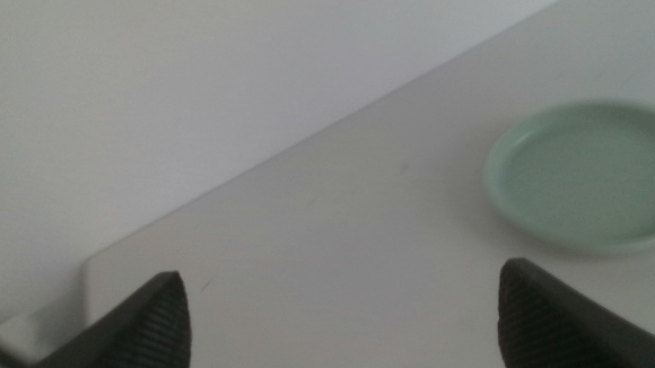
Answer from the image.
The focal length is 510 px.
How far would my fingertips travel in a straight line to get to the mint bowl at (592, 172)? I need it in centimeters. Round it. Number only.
43

